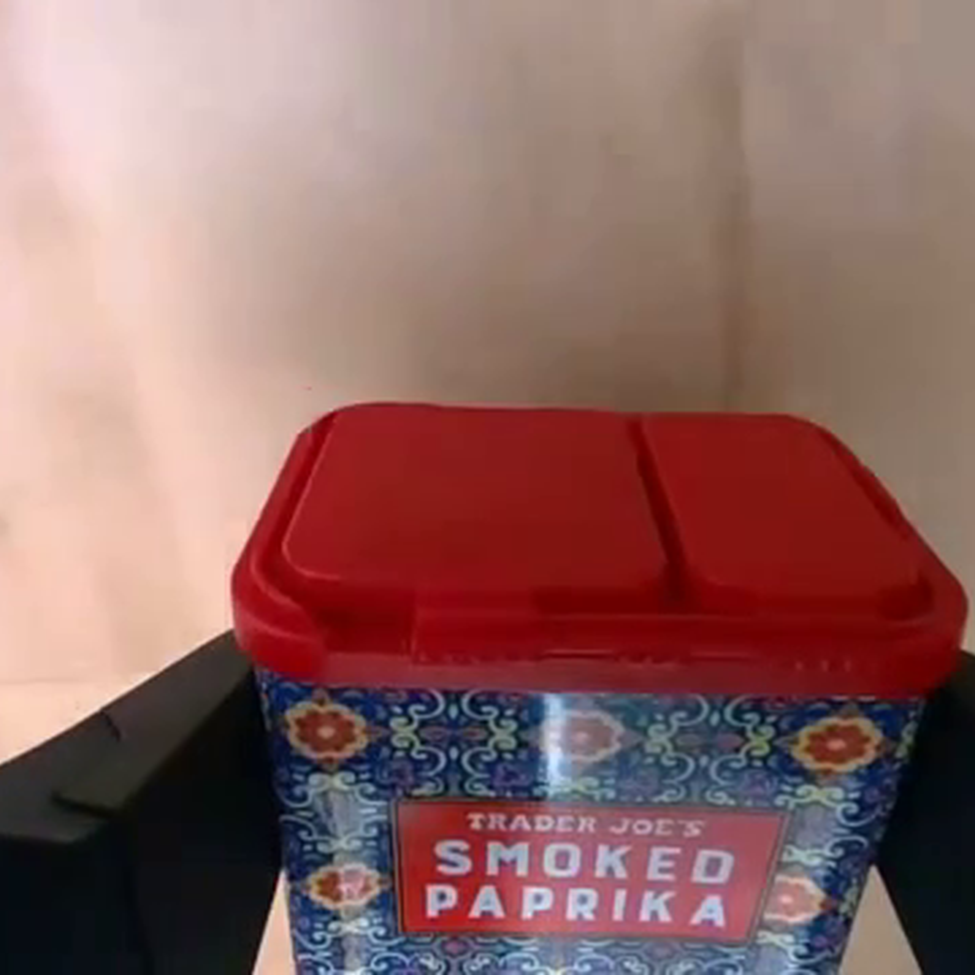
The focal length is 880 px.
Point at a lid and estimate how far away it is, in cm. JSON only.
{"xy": [505, 551], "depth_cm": 7.6}
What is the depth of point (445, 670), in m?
0.07
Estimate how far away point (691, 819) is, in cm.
8.0
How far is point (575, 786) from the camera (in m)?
0.08
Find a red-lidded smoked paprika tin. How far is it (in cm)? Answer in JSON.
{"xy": [602, 618], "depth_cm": 7.0}
